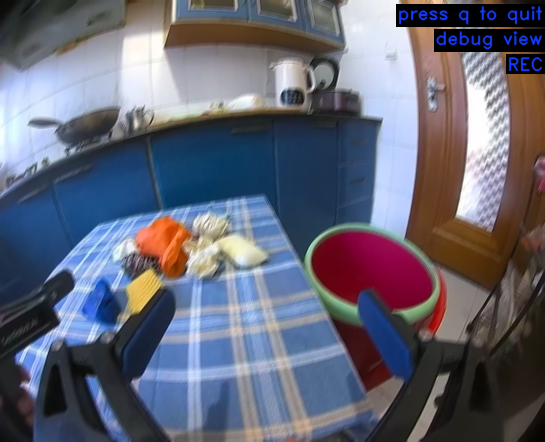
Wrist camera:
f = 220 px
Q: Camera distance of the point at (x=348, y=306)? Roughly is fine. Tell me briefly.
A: It's 10 inches away.
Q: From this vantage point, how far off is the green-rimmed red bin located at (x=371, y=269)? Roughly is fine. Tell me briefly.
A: It's roughly 17 inches from the lens.
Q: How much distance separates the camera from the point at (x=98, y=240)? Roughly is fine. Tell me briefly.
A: 17 inches from the camera.
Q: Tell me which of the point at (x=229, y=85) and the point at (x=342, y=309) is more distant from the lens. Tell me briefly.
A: The more distant is the point at (x=229, y=85).
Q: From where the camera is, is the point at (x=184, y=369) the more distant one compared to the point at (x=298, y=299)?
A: No
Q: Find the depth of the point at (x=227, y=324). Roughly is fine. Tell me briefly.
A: It's 9 inches away.
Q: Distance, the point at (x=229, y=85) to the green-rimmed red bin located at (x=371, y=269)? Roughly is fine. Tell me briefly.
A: That's roughly 48 inches.
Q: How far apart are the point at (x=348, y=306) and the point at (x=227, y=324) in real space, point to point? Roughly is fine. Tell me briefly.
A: Straight line: 6 inches.
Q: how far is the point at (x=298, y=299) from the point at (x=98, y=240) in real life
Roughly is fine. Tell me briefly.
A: Approximately 20 inches.
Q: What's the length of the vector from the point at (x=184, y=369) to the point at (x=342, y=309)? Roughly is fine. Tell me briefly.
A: 8 inches or so.
